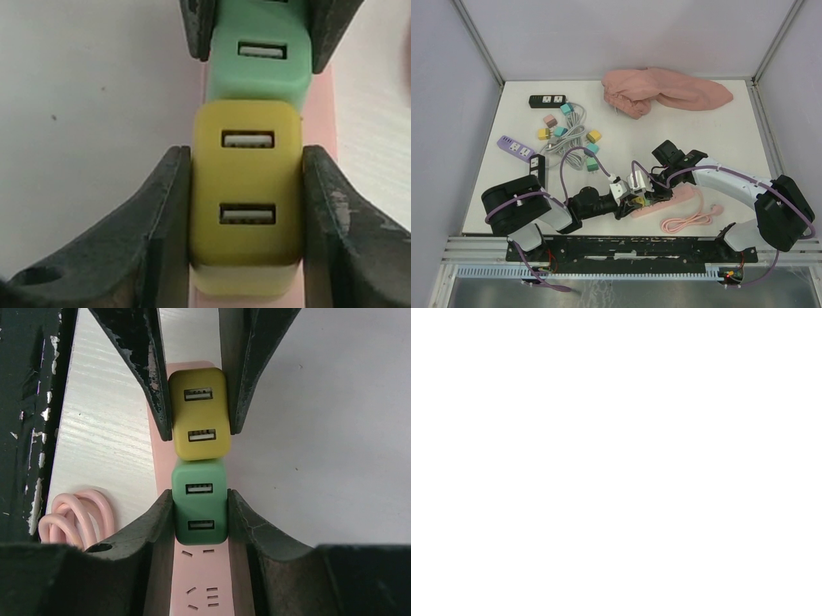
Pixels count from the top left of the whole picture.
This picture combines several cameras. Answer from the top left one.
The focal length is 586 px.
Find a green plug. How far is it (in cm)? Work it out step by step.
Location: (261, 35)
Edge pixels: (214, 30), (310, 40)
Span in the image = sqrt((310 - 214)**2 + (40 - 30)**2) = 97 px
Real span ~ 2.4 cm
Distance from the camera = focal length * real span / span in the image = 586 * 2.4 / 97 = 14.5 cm
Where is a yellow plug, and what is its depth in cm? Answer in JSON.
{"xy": [246, 191], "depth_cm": 12.9}
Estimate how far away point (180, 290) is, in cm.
10.5
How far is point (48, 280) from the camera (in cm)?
7.1
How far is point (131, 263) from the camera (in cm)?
7.8
